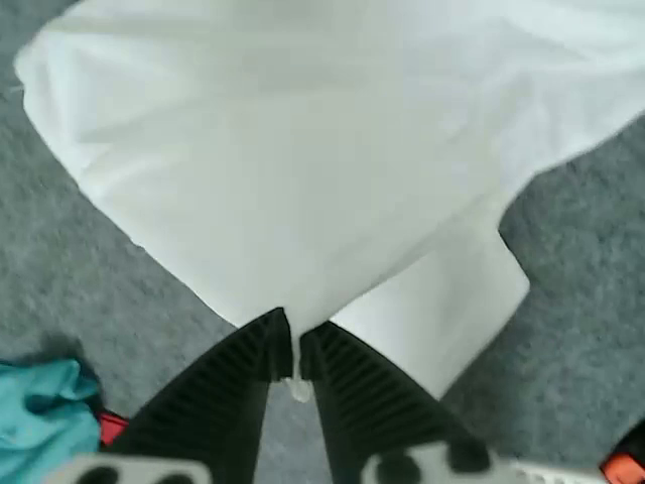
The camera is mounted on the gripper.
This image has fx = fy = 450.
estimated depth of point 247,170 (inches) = 7.9
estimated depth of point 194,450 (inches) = 3.2
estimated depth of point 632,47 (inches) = 7.5
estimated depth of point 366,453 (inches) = 3.2
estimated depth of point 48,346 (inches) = 9.8
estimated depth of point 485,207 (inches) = 8.1
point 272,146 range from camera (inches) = 7.8
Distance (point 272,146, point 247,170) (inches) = 0.6
